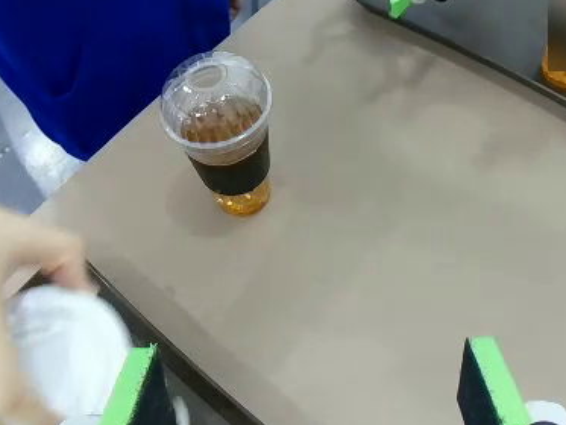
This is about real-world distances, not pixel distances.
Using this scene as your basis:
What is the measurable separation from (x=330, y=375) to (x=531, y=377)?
18.5 cm

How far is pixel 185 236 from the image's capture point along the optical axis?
548 millimetres

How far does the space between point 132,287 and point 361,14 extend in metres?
0.440

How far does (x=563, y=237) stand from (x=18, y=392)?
502mm

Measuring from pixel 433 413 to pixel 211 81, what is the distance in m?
0.335

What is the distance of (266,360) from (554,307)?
0.909ft

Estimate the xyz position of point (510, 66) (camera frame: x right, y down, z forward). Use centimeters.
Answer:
(27.8, -17.6, 61.6)

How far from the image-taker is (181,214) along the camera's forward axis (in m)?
0.559

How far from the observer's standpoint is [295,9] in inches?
27.10

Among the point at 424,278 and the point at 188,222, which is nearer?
the point at 424,278

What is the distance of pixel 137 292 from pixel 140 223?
76mm

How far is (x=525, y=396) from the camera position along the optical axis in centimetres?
44.4

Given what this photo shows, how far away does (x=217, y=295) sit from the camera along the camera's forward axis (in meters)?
0.515

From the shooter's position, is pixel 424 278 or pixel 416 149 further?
pixel 416 149

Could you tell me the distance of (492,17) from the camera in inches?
25.77

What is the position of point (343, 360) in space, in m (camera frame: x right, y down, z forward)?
(0.054, 0.132, 0.477)

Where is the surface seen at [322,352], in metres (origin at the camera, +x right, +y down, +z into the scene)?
(0.035, 0.126, 0.482)

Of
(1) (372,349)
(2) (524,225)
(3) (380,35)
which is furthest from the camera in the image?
(3) (380,35)

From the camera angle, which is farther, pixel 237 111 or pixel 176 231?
pixel 176 231

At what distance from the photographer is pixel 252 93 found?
1.355ft

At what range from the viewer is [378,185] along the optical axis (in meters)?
0.555

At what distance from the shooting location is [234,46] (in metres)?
0.665

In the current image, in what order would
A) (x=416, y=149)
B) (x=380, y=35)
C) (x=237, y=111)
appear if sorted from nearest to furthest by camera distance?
(x=237, y=111) < (x=416, y=149) < (x=380, y=35)
